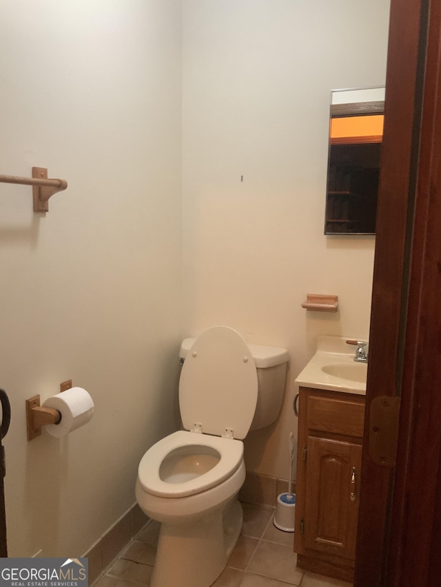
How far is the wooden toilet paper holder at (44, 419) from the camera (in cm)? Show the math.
Edges: (36, 395), (36, 437)
True size ~ 13.1 cm
Apparent size = 437 - 395 = 42 px
Focal length ~ 460 px
Distance = focal length * true size / apparent size = 460 * 13.1 / 42 = 143.5 cm
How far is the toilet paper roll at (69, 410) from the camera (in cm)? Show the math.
Edges: (44, 428), (94, 405)
True size ~ 17.4 cm
Apparent size = sqrt((94 - 44)**2 + (428 - 405)**2) = 55 px
Distance = focal length * true size / apparent size = 460 * 17.4 / 55 = 145.5 cm
